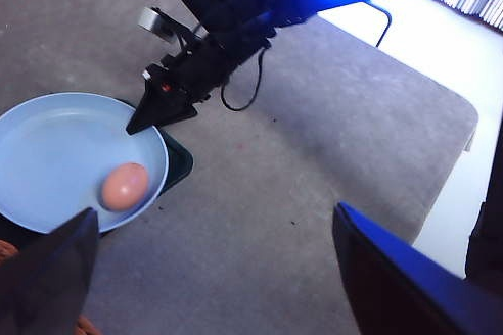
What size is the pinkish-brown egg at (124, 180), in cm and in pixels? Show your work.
Physical size ≈ 5.3 cm
Endpoints: (124, 163), (124, 209)
Size in pixels = 209 - 163 = 46 px
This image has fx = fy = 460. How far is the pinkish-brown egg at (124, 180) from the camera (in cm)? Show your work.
Distance = focal length × physical size / size in pixels = 460 × 5.3 / 46 = 53.0 cm
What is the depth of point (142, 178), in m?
0.540
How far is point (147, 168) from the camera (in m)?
0.578
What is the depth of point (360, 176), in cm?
68.5
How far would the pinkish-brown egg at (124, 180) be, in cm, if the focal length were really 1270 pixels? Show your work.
Distance = focal length × physical size / size in pixels = 1270 × 5.3 / 46 = 146.3 cm
